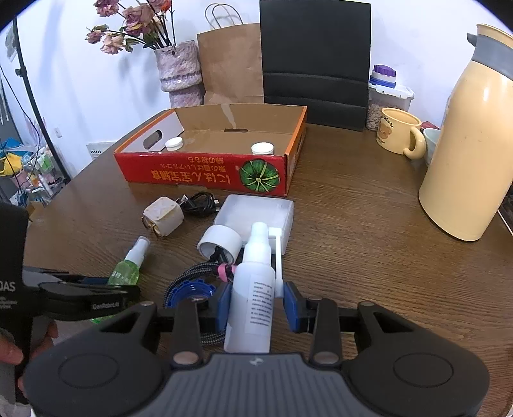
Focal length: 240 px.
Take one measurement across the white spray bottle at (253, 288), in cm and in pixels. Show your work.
Physical size ≈ 2.4 cm
Endpoints: (232, 286), (274, 290)
Apparent size = √((274 - 232)² + (290 - 286)²) = 42 px
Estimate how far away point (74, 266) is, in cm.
29.0
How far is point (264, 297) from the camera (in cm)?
13.1
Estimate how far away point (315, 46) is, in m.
0.398
